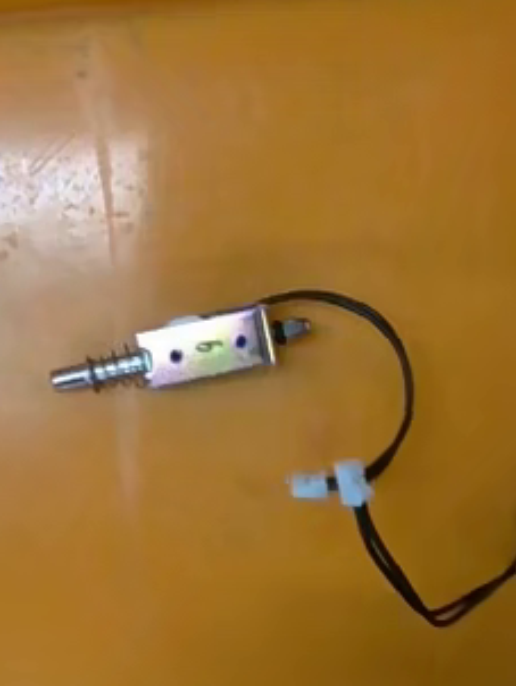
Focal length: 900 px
Prompt: the depth at pixel [367, 53]?
Response: approx. 8.5 inches

Prompt: Pixel [82, 191] is how far from pixel [139, 89]?
Response: approx. 1.1 inches

Prompt: what is distance of pixel [23, 275] to the camera
Response: approx. 8.5 inches

Prompt: If I'm looking through this camera, how far away is pixel [139, 89]?
Response: approx. 8.5 inches

Prompt: How far does pixel [17, 180] sit from pixel [112, 530]?
Response: approx. 3.5 inches

